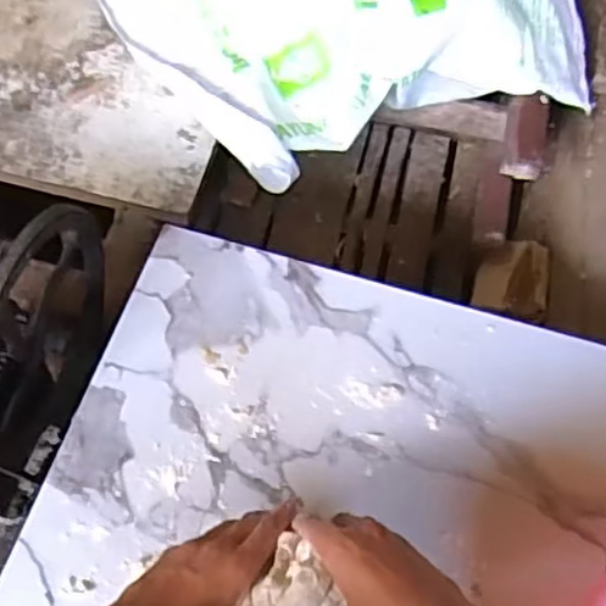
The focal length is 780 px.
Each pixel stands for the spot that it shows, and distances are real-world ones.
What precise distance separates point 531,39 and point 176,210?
56.7cm

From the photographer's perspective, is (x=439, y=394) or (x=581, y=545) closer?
(x=581, y=545)

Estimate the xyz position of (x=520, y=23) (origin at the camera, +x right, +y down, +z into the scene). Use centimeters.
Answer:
(30.5, -39.2, 116.6)

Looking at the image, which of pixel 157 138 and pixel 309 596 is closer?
pixel 309 596

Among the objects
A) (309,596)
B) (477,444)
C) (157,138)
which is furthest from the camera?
(157,138)

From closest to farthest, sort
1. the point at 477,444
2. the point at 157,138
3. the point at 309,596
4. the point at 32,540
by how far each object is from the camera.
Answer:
the point at 309,596
the point at 32,540
the point at 477,444
the point at 157,138

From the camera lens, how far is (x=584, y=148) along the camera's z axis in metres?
1.27

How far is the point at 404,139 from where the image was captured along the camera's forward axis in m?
1.47

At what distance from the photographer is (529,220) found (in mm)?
1410

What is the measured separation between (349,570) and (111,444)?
0.30 meters

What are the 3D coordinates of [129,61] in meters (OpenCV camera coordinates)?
(-0.278, -0.381, 1.259)

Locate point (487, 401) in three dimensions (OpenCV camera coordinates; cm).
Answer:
(17.6, 9.7, 75.6)

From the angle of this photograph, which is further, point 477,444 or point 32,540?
point 477,444

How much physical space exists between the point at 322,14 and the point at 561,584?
0.82 m

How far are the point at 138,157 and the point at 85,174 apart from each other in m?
0.08

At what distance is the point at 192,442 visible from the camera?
70.8cm

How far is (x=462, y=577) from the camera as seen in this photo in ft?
2.18

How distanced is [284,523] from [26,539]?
0.815ft

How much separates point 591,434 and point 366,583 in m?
0.34

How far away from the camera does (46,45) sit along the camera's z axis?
1.26 metres

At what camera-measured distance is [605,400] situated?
0.74 metres

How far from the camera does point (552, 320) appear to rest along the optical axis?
1.20m

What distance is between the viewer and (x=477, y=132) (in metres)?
1.33
